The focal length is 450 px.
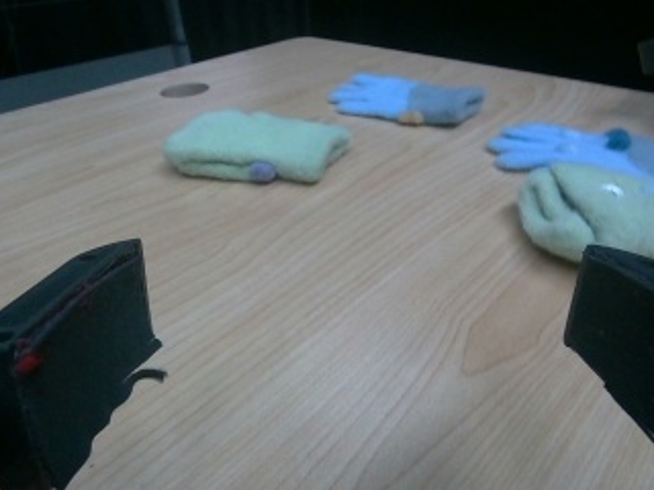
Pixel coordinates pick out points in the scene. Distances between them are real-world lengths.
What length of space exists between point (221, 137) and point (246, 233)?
86 mm

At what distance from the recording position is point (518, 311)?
0.603 ft

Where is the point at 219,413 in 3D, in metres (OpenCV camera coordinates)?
(-0.036, 0.057, 0.148)

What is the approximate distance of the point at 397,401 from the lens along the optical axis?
15.1 centimetres

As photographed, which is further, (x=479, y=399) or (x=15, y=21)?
(x=15, y=21)

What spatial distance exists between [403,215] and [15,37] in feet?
5.734

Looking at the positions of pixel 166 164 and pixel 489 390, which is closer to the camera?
pixel 489 390

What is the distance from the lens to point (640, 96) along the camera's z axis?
1.267 ft

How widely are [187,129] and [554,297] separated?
0.791ft

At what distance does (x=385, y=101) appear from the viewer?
37.2 cm

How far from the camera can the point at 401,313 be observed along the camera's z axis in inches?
7.27

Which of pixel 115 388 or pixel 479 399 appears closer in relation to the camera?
pixel 115 388

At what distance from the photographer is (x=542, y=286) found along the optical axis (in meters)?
0.196

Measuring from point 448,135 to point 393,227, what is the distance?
13.1 cm

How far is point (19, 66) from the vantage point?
1.476 metres

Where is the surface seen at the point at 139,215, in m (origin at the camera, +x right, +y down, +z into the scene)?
(-0.109, -0.017, 0.254)

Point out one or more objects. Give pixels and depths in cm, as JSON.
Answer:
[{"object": "green mitten", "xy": [256, 150], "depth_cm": 27.7}, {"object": "blue glove", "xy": [409, 99], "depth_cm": 36.5}]

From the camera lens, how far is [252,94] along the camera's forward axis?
1.415 ft
